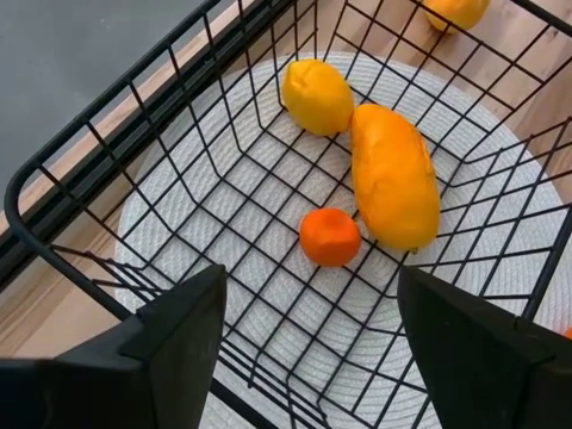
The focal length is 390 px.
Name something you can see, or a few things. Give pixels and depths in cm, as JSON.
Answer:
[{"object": "small orange", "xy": [330, 236], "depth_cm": 26.5}, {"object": "lemon", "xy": [317, 95], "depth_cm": 29.8}, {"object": "mango", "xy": [392, 174], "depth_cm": 26.4}]

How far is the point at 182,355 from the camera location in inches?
2.78

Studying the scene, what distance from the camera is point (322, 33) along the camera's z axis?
0.371 meters

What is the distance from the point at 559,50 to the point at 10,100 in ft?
4.639

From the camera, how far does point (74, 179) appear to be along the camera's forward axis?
28.5 centimetres

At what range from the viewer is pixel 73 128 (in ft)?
0.544

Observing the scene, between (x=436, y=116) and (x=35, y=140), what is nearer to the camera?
(x=436, y=116)

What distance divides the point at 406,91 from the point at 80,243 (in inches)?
12.09

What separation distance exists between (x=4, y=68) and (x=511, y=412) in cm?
158.9

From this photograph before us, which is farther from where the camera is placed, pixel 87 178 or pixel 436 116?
pixel 436 116

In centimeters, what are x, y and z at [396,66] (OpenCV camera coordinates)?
(10.5, -14.2, 36.9)

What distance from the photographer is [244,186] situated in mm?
311

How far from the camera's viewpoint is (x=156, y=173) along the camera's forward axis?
303 mm

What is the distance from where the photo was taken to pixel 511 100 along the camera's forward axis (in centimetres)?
37.4

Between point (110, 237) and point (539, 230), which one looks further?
point (539, 230)

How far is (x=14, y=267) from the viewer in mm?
269

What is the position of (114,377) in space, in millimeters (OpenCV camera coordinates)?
(-22, 21, 48)

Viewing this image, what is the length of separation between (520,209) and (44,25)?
155.0cm
